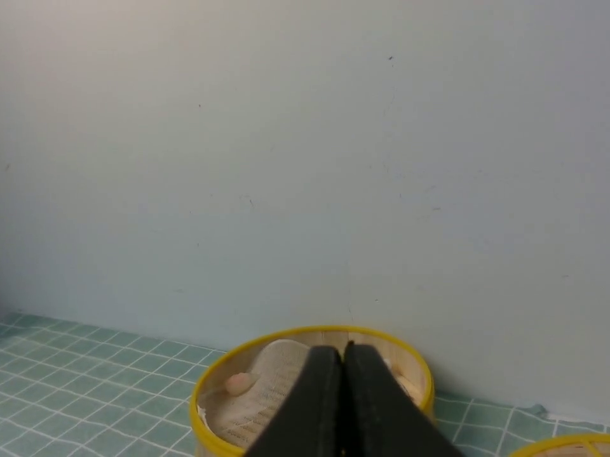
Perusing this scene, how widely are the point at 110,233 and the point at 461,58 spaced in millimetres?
601

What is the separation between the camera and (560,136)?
54.2 centimetres

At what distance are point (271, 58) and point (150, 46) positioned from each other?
18.4cm

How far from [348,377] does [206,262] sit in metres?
0.747

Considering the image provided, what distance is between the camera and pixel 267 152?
71.4cm

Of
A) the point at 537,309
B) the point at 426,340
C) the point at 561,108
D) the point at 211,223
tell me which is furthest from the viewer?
the point at 211,223

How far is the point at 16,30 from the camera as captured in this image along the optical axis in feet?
2.837

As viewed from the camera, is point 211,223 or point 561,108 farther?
point 211,223

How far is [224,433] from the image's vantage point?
61.1 cm

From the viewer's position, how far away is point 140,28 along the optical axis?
750 mm

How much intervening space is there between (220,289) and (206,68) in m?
0.309

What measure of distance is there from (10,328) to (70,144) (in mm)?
425

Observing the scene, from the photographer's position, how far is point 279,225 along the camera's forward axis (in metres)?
0.743

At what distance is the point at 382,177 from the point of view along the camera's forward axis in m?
0.648

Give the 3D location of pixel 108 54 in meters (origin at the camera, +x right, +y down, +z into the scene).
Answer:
(-0.264, -0.235, 0.793)

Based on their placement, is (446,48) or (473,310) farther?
(473,310)

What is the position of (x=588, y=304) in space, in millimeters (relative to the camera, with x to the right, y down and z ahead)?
(289, 77, 580)

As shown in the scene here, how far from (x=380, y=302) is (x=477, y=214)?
0.170 meters

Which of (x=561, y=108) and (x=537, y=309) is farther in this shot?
(x=537, y=309)

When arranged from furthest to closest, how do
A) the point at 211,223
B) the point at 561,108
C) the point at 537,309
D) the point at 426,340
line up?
the point at 211,223, the point at 426,340, the point at 537,309, the point at 561,108

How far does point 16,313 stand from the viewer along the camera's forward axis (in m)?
1.153

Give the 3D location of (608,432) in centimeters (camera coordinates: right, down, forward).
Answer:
(31.9, 21.5, 59.5)

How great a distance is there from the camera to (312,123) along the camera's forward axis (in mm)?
670
